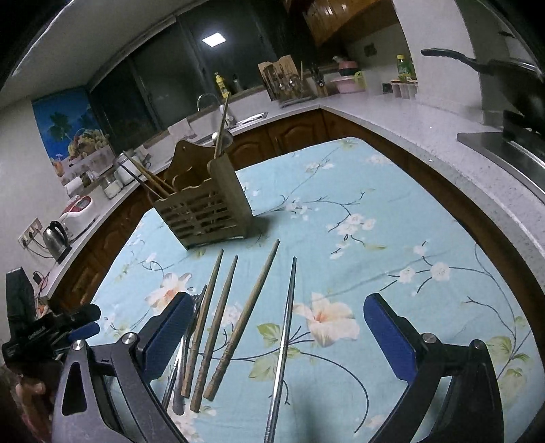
- Tell me how far into the scene the thin metal chopstick at pixel <284, 337> sits, measured from the camera.
- Approximately 7.6 inches
- Please report the distance between the lens and point <121, 144>.
- Approximately 69.7 inches
- Using depth, how far is point <121, 144> from the thin metal chopstick at pixel <284, 337>?
- Approximately 104.8 inches
- Which is the closer of the two, the wooden chopsticks at pixel <216, 329> or point <373, 391>?
- Point <373, 391>
- Is it point <170, 269> or point <292, 342> that's closer to the camera?
- Point <292, 342>
- I'm wondering how far point <170, 269> is from the wooden chopsticks at pixel <216, 329>.
- Approximately 7.4 inches
- camera to point <359, 360> distance pls
- Approximately 5.8 inches
- Point <203, 135> and point <232, 338>: which of them is farther from the lens?
- Point <203, 135>
